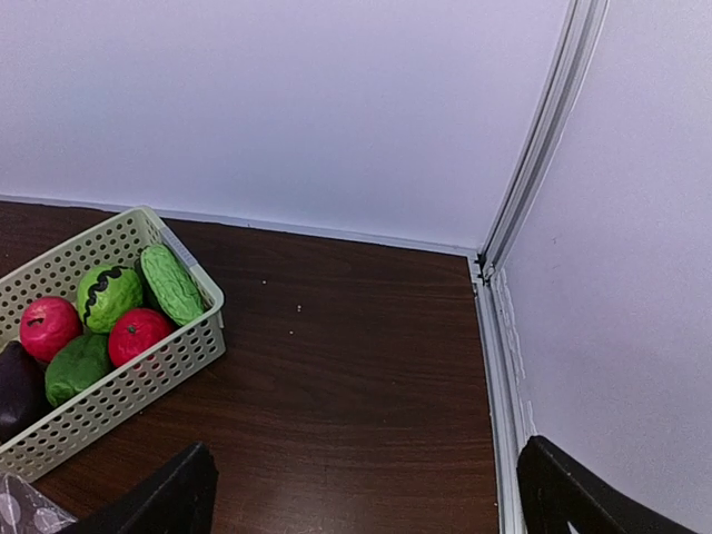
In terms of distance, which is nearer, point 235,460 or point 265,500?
point 265,500

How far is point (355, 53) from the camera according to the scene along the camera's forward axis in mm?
382

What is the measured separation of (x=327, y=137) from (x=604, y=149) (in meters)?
0.32

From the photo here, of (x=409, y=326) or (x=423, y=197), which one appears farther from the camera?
(x=423, y=197)

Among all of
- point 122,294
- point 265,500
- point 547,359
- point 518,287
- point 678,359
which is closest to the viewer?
point 678,359

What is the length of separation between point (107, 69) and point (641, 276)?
65.1 cm

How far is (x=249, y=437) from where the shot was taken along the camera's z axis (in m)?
0.31

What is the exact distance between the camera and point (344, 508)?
0.912 ft

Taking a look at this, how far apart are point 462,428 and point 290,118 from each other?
0.41 m

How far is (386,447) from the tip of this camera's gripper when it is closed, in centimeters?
26.1

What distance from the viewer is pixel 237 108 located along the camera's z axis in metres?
0.43

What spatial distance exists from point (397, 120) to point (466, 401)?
332 millimetres

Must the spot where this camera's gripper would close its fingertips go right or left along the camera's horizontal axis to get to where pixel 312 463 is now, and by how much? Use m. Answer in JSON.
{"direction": "left", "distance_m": 0.046}

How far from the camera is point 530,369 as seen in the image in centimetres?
39.4

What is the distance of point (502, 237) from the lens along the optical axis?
51.0cm

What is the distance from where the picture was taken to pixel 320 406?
348mm

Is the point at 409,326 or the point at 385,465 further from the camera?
the point at 409,326

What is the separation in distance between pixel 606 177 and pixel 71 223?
2.378 ft

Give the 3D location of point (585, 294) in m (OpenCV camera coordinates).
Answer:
(0.216, 0.028, 0.319)

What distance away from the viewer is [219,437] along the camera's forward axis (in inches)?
12.14

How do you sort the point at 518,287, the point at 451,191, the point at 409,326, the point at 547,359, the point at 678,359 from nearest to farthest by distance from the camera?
the point at 678,359, the point at 547,359, the point at 409,326, the point at 518,287, the point at 451,191

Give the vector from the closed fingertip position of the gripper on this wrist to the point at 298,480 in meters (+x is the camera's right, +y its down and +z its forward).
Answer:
(-0.057, 0.135, 0.201)

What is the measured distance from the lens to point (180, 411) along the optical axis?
1.048ft

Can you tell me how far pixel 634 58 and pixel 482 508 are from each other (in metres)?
0.44

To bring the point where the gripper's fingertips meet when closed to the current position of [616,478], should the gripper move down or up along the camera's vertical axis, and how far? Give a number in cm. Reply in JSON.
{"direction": "down", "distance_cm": 11.1}

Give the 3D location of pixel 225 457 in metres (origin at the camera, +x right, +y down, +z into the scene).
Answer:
(-0.123, 0.174, 0.296)

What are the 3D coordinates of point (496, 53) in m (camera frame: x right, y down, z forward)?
(0.154, -0.240, 0.365)
